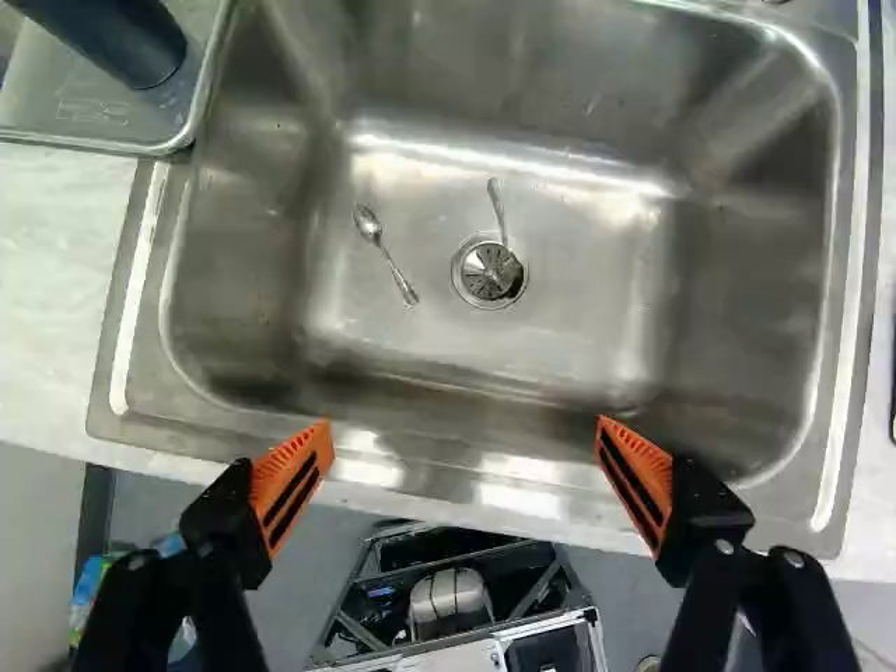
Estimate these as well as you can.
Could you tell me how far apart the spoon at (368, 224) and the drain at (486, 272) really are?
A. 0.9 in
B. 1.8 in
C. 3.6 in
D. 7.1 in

D.

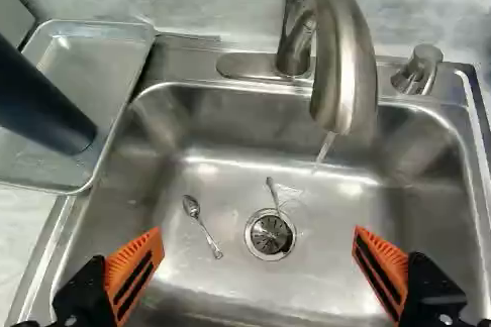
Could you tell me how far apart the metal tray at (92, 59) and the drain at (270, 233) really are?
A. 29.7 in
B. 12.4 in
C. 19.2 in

C.

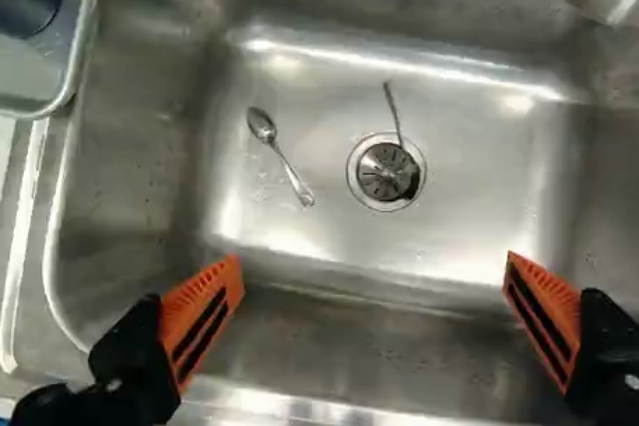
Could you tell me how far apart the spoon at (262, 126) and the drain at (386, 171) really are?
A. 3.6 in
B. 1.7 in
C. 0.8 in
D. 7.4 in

D.

